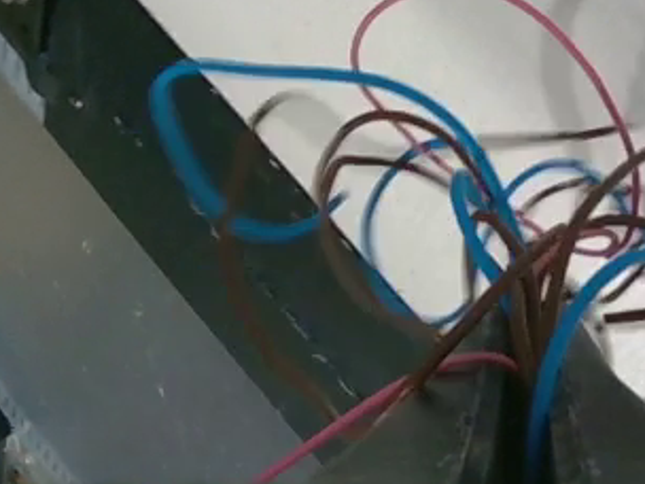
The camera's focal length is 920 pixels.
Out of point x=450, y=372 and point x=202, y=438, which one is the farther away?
point x=202, y=438
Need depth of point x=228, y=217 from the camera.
16.6 inches
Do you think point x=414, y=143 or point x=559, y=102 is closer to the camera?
point x=559, y=102
